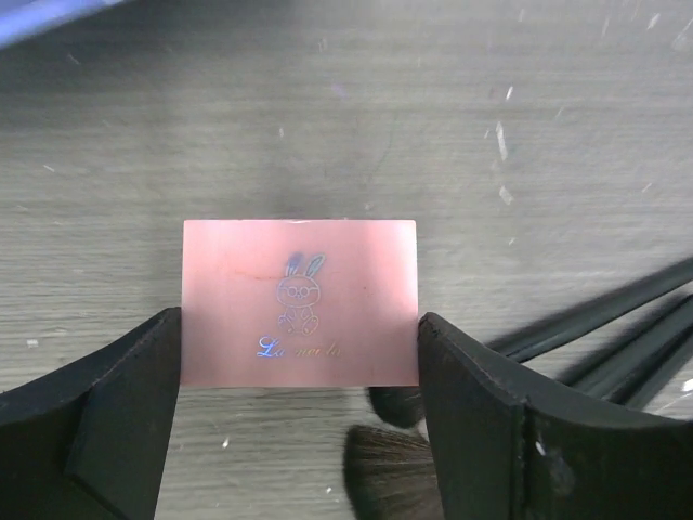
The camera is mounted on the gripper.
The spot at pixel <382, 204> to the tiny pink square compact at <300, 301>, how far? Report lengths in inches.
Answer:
The distance of the spot at pixel <382, 204> from the tiny pink square compact at <300, 301> is about 3.7 in.
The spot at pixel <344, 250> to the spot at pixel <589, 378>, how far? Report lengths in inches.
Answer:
The distance of the spot at pixel <344, 250> from the spot at pixel <589, 378> is about 5.6 in.
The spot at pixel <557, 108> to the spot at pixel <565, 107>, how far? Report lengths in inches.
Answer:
The distance of the spot at pixel <557, 108> from the spot at pixel <565, 107> is about 0.2 in.
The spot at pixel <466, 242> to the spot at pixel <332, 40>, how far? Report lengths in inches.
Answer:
The distance of the spot at pixel <466, 242> from the spot at pixel <332, 40> is about 4.5 in.
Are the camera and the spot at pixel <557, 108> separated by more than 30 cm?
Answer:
no
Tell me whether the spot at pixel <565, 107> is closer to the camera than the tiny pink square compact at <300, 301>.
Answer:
no
